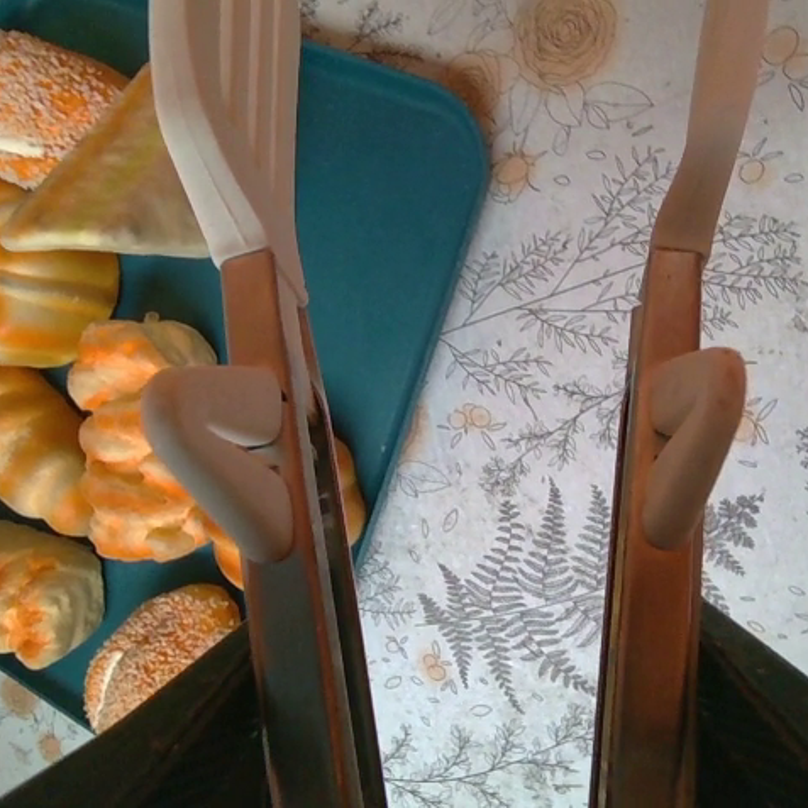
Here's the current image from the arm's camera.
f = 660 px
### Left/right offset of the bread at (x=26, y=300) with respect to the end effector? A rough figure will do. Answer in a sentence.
For the fingers to line up with the bread at (x=26, y=300), the hand should shift 20cm left.

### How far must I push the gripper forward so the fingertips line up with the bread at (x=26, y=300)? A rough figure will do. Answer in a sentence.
Only counting the approach direction, the bread at (x=26, y=300) is forward of the fingertip plane by 20cm.

